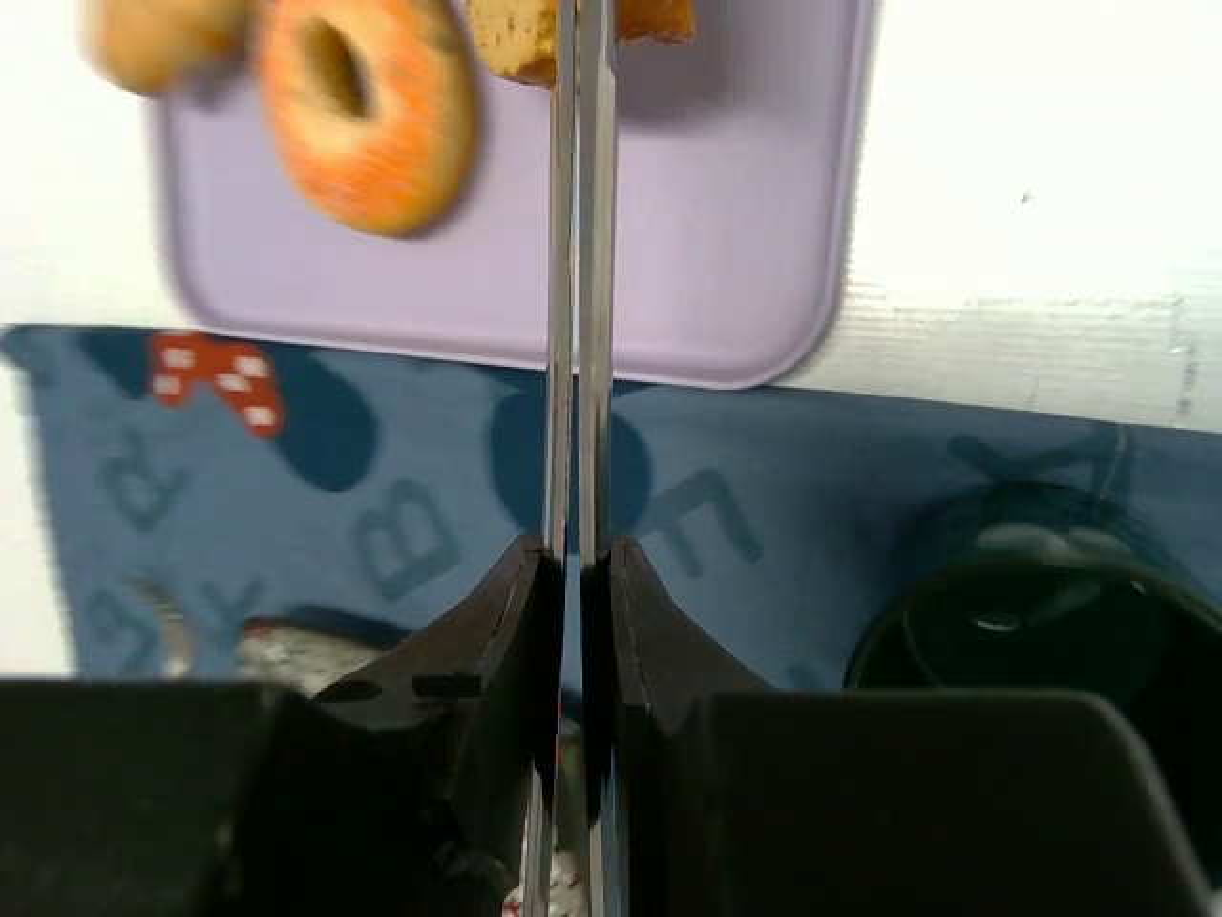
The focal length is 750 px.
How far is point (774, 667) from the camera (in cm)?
27.2
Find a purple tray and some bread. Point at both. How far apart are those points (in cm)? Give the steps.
Purple tray: pixel (736, 119), depth ~ 24.0 cm
Bread: pixel (146, 42), depth ~ 28.6 cm
Difference across the image ~ 22.6 cm
Depth difference = 28.6 - 24.0 = 4.6 cm
Straight-line distance = sqrt(difference across the image**2 + depth difference**2) = sqrt(22.6**2 + 4.6**2) = 23.1 cm
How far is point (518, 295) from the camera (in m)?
0.285
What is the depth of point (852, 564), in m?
0.253
